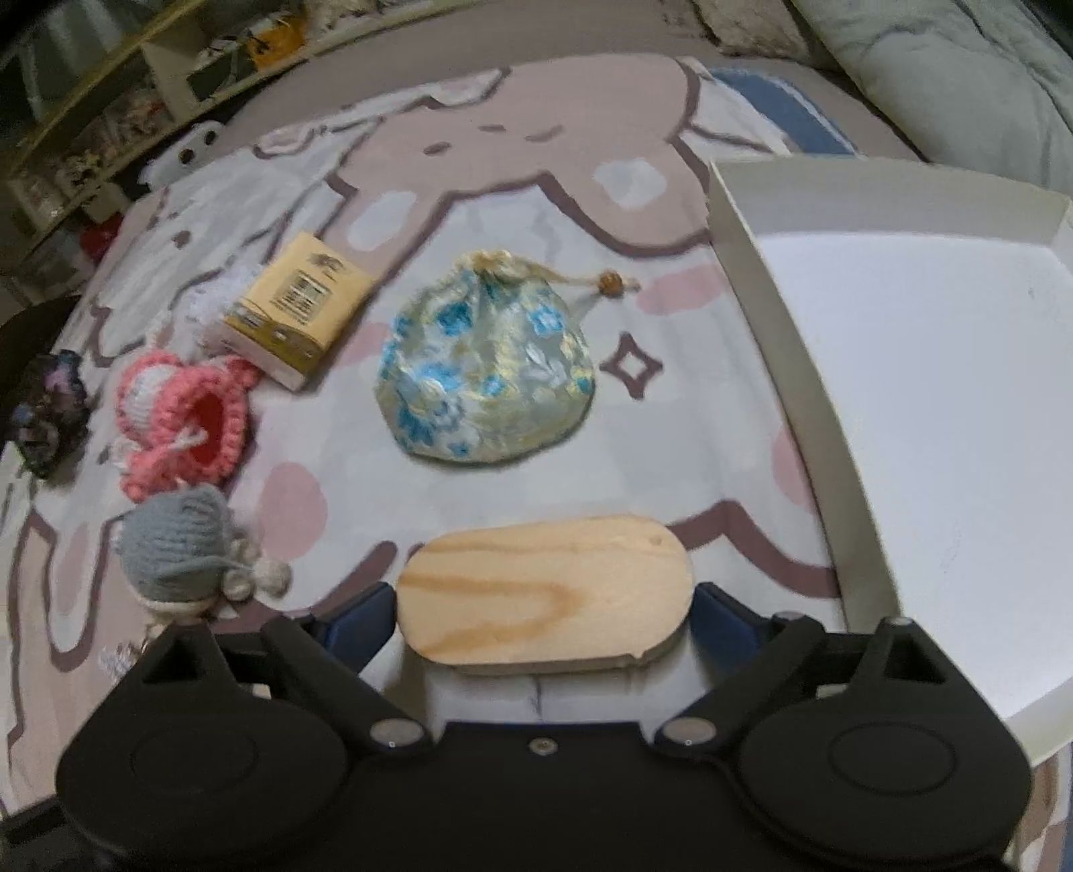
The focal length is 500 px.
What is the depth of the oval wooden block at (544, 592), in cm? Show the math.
Actual size ≈ 4.2 cm
Endpoints: (538, 523), (552, 671)
Apparent size = √((552 − 538)² + (671 − 523)²) = 149 px
Depth = focal length × actual size / apparent size = 500 × 4.2 / 149 = 14.1 cm
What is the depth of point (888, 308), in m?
0.199
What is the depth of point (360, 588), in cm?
17.8
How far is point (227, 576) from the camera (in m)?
0.173
